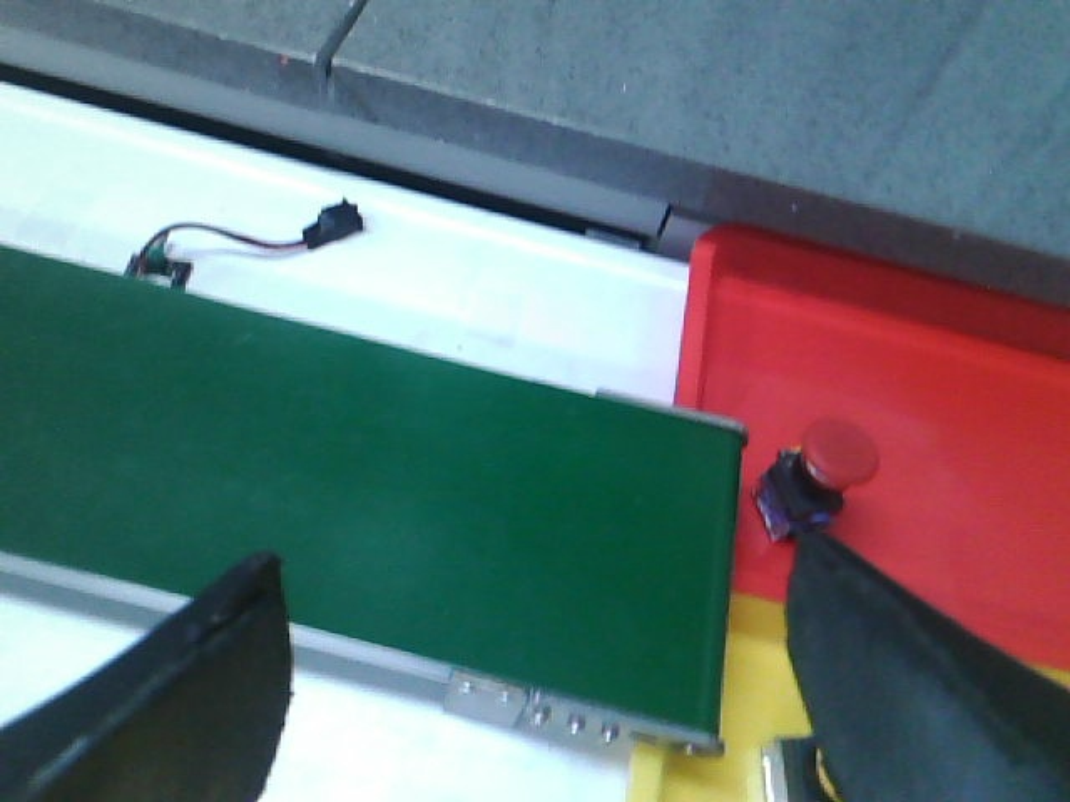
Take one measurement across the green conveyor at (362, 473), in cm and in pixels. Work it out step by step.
Physical size: about 13.8 cm
Edge pixels: (325, 629), (393, 348)
Size in the image = sqrt((393 - 325)^2 + (629 - 348)^2) = 289 px
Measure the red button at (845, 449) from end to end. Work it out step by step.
Physical size: about 3.5 cm
Edge pixels: (807, 463), (871, 440)
Size in the image = sqrt((871 - 807)^2 + (463 - 440)^2) = 68 px
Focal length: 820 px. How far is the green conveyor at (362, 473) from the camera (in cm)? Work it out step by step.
Distance from the camera = focal length * physical size / size in the image = 820 * 13.8 / 289 = 39.2 cm
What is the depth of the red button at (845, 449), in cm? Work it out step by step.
Distance from the camera = focal length * physical size / size in the image = 820 * 3.5 / 68 = 42.2 cm
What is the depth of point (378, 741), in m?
0.379
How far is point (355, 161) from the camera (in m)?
0.568
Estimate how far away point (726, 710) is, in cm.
40.2
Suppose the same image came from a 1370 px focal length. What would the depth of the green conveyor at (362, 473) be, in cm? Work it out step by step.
Distance from the camera = focal length * physical size / size in the image = 1370 * 13.8 / 289 = 65.4 cm
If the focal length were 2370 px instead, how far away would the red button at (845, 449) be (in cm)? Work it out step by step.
Distance from the camera = focal length * physical size / size in the image = 2370 * 3.5 / 68 = 122.0 cm
